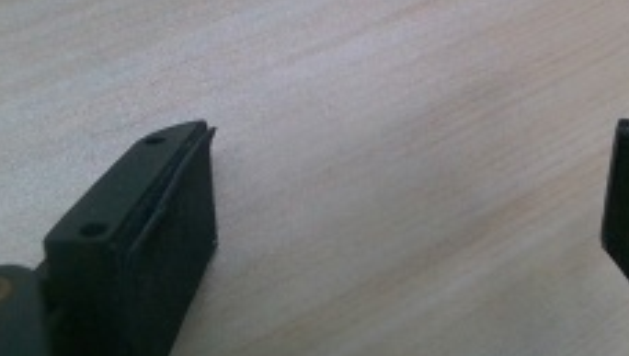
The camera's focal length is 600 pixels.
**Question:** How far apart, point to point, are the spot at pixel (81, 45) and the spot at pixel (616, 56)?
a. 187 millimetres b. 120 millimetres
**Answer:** b.

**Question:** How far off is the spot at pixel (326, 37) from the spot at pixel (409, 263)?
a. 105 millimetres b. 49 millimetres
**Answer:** b.

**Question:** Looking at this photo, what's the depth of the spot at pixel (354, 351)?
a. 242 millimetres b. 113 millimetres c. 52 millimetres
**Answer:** b.

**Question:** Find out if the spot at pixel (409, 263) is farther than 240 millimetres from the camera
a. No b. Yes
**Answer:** a.

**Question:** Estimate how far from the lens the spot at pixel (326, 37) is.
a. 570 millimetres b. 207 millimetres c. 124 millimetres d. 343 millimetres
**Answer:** c.

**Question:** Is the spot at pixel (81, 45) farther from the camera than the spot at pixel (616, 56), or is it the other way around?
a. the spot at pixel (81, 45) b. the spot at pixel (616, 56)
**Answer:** b.

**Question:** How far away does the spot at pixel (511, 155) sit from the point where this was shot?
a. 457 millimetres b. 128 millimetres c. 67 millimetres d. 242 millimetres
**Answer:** b.

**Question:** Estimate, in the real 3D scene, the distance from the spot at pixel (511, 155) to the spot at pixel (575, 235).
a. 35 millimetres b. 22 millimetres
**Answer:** b.

